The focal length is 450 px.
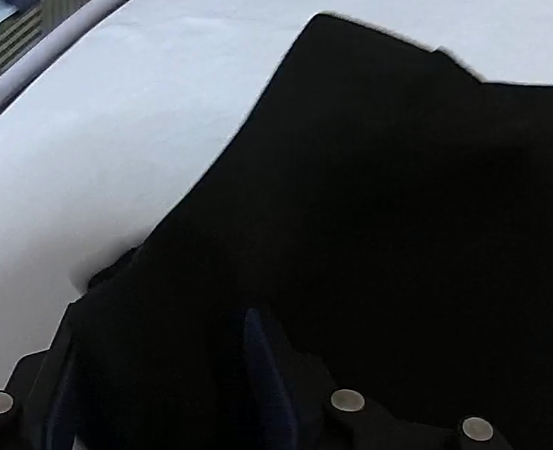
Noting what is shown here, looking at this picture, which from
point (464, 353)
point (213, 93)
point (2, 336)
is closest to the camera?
point (464, 353)

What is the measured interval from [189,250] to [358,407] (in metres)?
0.087

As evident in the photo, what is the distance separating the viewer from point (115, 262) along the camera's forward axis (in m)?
0.181

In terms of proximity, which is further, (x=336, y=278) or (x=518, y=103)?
(x=518, y=103)

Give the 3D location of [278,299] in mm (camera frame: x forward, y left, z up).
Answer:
(142, -1, -23)

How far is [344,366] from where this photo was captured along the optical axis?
0.129m

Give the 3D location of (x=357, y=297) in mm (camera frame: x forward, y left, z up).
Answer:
(141, -26, -23)

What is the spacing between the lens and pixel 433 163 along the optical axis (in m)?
0.156

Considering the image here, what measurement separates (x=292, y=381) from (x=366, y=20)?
0.782 ft

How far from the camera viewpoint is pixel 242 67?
251 millimetres

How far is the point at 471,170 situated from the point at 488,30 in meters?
0.134

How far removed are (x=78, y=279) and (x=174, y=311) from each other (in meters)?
0.070

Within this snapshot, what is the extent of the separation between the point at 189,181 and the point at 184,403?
0.360 feet

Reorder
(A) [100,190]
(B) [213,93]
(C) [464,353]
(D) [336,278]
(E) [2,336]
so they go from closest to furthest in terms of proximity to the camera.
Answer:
(C) [464,353] → (D) [336,278] → (E) [2,336] → (A) [100,190] → (B) [213,93]

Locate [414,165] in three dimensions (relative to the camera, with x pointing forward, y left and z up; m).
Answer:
(0.157, -0.051, 0.021)

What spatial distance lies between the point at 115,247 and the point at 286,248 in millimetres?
82

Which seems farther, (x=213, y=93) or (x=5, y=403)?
(x=213, y=93)

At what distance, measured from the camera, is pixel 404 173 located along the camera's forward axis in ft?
0.514

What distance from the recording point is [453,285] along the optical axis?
0.137 meters

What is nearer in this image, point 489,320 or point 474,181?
point 489,320

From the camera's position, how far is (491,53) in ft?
0.714

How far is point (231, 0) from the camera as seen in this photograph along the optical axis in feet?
1.019

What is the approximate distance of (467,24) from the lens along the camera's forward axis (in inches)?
9.34
